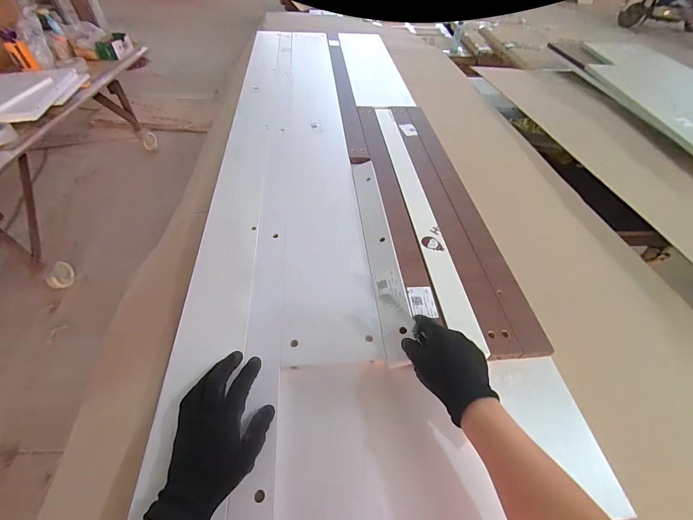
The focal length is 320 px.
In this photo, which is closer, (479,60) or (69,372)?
(69,372)

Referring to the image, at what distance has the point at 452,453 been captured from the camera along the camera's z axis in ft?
1.290

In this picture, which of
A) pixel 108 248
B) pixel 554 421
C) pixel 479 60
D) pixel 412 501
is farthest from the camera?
pixel 479 60

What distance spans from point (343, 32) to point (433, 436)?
1537mm

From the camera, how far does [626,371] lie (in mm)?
668

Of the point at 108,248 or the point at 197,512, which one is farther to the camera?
the point at 108,248

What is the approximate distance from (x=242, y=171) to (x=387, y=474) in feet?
2.061

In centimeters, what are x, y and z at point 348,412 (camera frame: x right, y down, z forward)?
(0.3, 20.3, 42.3)

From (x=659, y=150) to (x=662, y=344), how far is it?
0.793m

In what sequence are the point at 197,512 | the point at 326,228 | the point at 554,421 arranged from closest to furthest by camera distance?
the point at 197,512 → the point at 554,421 → the point at 326,228

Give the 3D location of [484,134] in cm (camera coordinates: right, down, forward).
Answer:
(44.7, -40.7, 103.3)

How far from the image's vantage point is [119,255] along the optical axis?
1.704 m

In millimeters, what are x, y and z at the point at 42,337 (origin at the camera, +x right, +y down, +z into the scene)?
(-1313, 335, 1376)

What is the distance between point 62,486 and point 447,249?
81.3 cm

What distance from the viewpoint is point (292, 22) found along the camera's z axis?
148.2cm

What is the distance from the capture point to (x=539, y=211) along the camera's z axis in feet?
2.818

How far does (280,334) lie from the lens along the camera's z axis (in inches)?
18.55

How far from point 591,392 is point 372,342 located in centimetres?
60.9

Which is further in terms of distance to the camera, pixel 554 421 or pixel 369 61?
pixel 369 61

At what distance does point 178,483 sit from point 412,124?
35.55 inches

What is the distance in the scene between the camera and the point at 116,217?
175.9 centimetres

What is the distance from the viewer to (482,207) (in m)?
0.972

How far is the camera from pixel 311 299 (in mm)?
519
